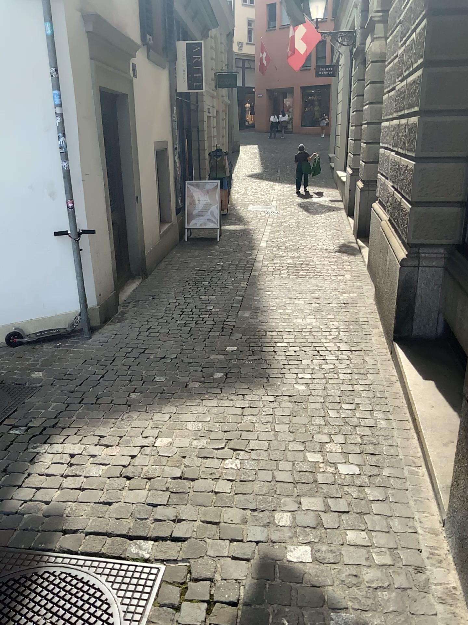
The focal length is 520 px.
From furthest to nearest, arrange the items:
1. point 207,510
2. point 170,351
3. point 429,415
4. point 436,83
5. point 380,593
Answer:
point 170,351 → point 436,83 → point 429,415 → point 207,510 → point 380,593

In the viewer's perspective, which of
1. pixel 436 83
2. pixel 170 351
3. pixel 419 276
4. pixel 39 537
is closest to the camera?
pixel 39 537

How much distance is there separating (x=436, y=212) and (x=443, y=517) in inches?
92.8

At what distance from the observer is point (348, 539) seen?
217 cm

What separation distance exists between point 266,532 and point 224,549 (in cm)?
20

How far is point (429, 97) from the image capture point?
371 centimetres

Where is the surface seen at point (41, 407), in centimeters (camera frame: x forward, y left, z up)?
(341, 126, -67)

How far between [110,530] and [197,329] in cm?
276

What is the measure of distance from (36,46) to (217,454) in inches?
135

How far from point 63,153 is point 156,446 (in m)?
2.76

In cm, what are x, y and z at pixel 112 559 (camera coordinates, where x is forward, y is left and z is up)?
(207, 48, -101)

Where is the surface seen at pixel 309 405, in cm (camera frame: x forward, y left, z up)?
(341, -50, -66)

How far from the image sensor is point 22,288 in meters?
4.47

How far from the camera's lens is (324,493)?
2484 millimetres

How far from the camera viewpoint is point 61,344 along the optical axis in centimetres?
454

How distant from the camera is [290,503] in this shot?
2412mm

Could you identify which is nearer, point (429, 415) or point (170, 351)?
point (429, 415)

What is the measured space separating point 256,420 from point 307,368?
0.93 metres

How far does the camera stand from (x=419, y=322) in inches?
164

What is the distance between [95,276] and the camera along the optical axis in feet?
16.1

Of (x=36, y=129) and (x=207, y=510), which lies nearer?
(x=207, y=510)

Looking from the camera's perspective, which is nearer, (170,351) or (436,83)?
(436,83)

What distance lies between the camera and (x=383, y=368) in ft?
13.0
